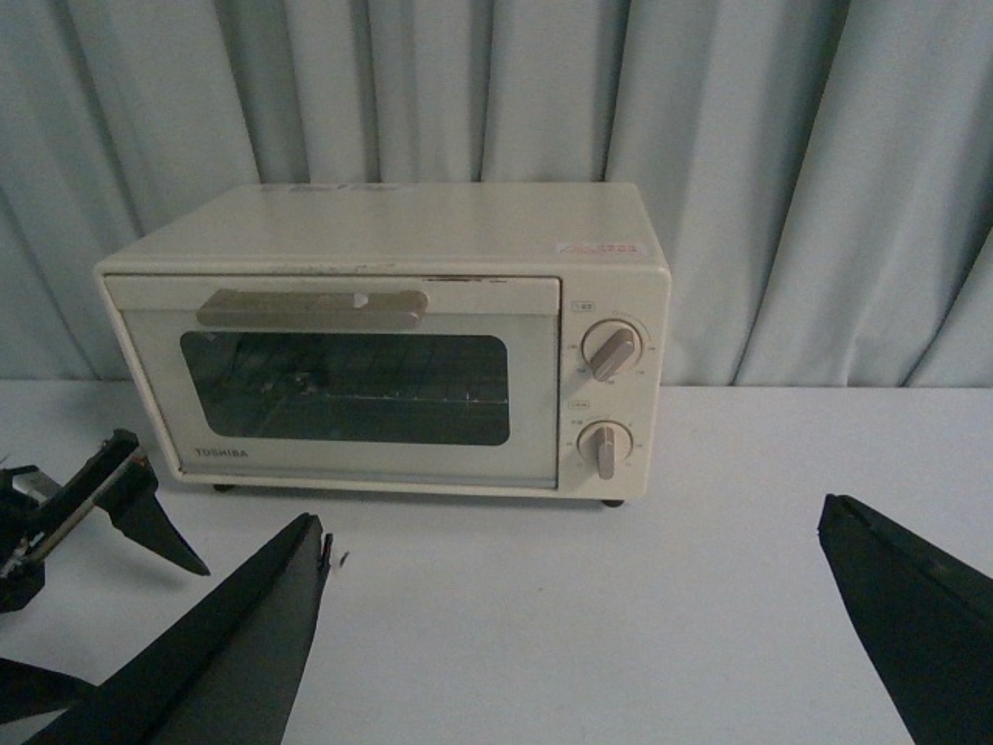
Ignore everything else; how wide is the small boxy cream-white toaster oven near <363, 329> in meters? Just the number.
0.248

What is the length of the small boxy cream-white toaster oven near <363, 329> at its widest or tallest, whichever is longer in meters? Just the number.
0.351

